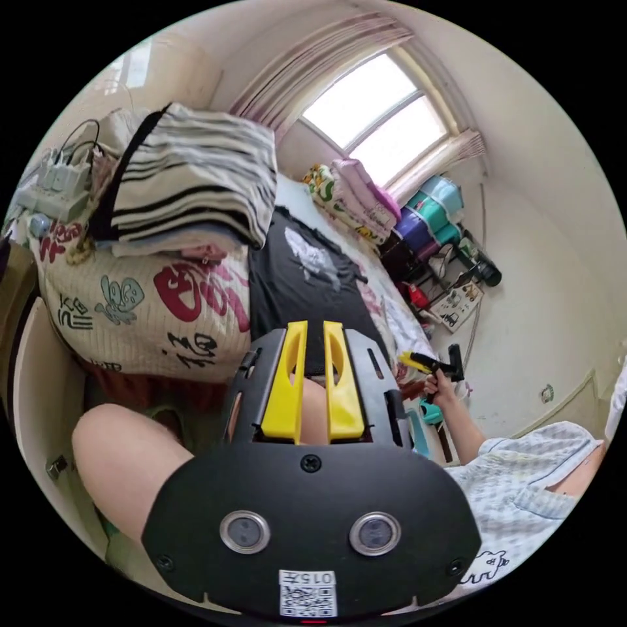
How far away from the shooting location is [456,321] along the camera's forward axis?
7.722 feet

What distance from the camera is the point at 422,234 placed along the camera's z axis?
7.291ft

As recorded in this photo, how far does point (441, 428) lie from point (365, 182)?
11.427ft

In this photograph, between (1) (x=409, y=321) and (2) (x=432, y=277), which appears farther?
(2) (x=432, y=277)

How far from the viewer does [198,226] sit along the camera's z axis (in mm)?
251

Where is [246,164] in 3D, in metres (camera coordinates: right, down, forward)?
(-0.144, -0.321, 0.282)

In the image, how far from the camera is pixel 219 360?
391 millimetres

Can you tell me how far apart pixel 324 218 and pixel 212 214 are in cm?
147.3

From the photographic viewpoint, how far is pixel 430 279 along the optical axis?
9.305 ft

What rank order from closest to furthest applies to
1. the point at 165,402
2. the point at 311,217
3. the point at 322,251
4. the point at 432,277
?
1. the point at 165,402
2. the point at 322,251
3. the point at 311,217
4. the point at 432,277

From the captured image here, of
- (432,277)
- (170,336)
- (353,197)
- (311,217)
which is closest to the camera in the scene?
(170,336)

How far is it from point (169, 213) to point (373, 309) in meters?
0.996

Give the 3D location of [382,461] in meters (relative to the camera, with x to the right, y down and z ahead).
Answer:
(0.021, 0.045, 0.046)

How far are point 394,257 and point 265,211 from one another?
99.30 inches

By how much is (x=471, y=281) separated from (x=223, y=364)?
3.204m

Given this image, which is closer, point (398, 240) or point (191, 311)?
point (191, 311)

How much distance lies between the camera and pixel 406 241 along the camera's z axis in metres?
2.295

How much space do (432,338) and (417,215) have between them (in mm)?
1882

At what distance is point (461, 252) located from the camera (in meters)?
2.152

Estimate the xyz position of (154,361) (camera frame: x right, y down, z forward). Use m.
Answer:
(-0.390, 0.100, 0.333)

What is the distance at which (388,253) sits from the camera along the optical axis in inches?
93.26

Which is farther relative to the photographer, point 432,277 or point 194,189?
point 432,277

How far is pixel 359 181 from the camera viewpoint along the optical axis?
4.853ft
